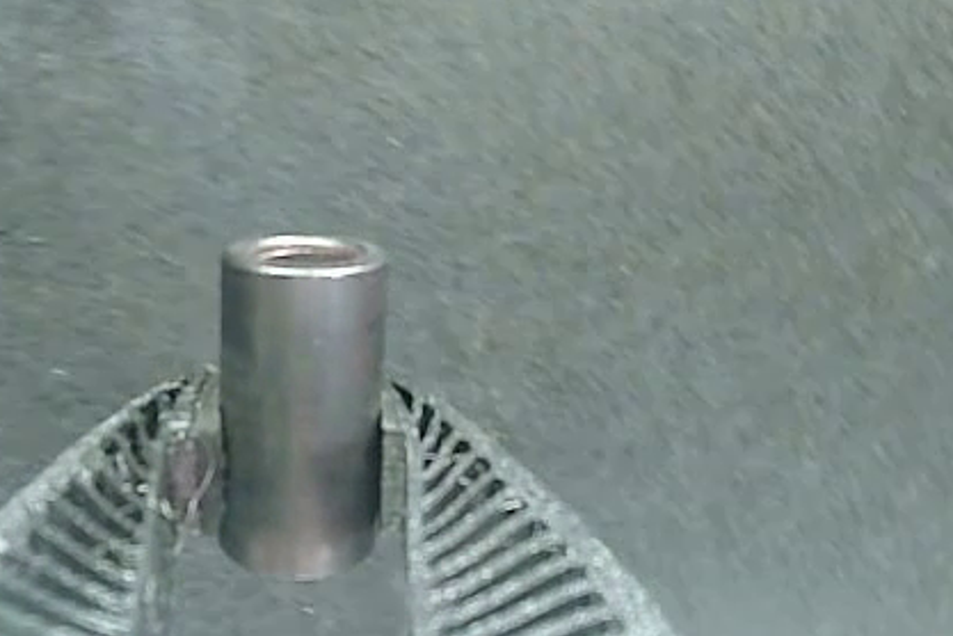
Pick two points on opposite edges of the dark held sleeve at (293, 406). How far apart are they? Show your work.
Real span: about 1.8 cm
Endpoints: (223, 405), (379, 409)
Apparent span = sqrt((379 - 223)^2 + (409 - 405)^2) = 156 px
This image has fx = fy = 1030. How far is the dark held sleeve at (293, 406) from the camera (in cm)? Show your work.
Distance from the camera = focal length * real span / apparent span = 1030 * 1.8 / 156 = 11.9 cm
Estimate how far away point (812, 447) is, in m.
0.187
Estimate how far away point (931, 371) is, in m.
0.199
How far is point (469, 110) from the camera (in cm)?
18.3
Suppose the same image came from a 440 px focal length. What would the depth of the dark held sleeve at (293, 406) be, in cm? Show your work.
Distance from the camera = focal length * real span / apparent span = 440 * 1.8 / 156 = 5.1 cm
